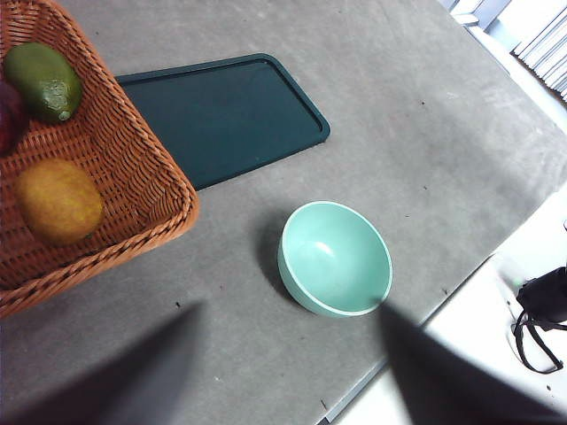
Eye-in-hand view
* **the plate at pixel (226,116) left or right of hand:** Left
* **the green fruit lateral side vs the fingertips:** Left
* **TCP to the plate along tool axis:** 0.401 m
* **Image vertical correction to aim the gripper at the green fruit:** Up
* **end effector lateral offset to the mint-teal bowl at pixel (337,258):** Right: 0.051 m
